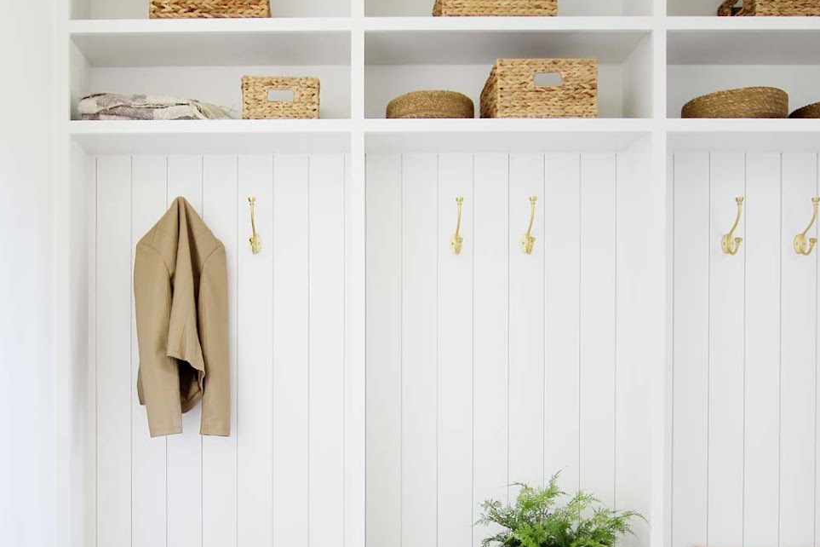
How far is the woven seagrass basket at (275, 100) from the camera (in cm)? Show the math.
Edge pixels: (241, 97), (320, 97)
True size ≈ 23.1 cm
Size in pixels = 320 − 241 = 79 px
Focal length ≈ 910 px
Depth = focal length × true size / size in pixels = 910 × 23.1 / 79 = 266.1 cm
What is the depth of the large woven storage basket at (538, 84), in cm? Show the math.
Edge pixels: (480, 92), (598, 91)
True size ≈ 34.3 cm
Size in pixels = √((598 − 480)² + (92 − 91)²) = 118 px
Depth = focal length × true size / size in pixels = 910 × 34.3 / 118 = 264.5 cm
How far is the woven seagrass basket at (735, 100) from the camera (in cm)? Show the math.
Edge pixels: (682, 106), (789, 106)
True size ≈ 31.4 cm
Size in pixels = 789 − 682 = 107 px
Depth = focal length × true size / size in pixels = 910 × 31.4 / 107 = 267.0 cm
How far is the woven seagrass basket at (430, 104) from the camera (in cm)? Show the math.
Edge pixels: (386, 106), (474, 106)
True size ≈ 26.0 cm
Size in pixels = 474 − 386 = 88 px
Depth = focal length × true size / size in pixels = 910 × 26.0 / 88 = 268.9 cm
